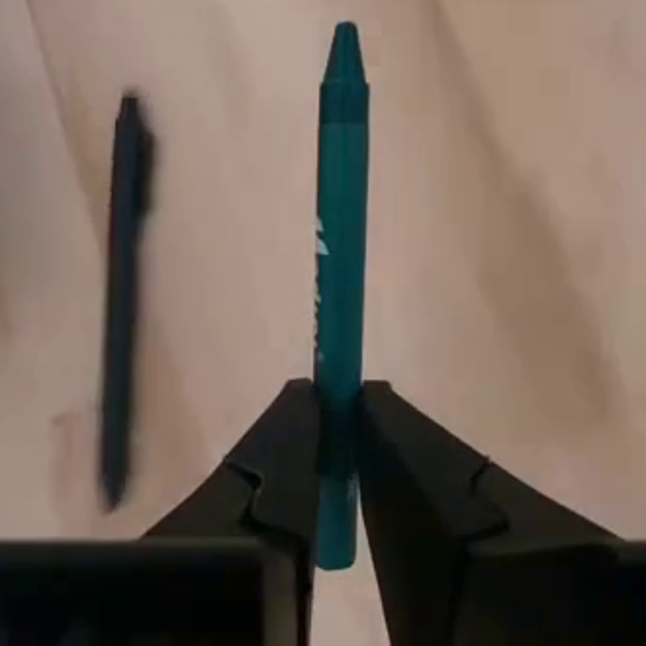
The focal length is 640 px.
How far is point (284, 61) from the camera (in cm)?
21.3
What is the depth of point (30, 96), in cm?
24.7
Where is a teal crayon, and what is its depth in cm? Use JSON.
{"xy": [347, 91], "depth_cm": 9.2}
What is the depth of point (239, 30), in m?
0.22
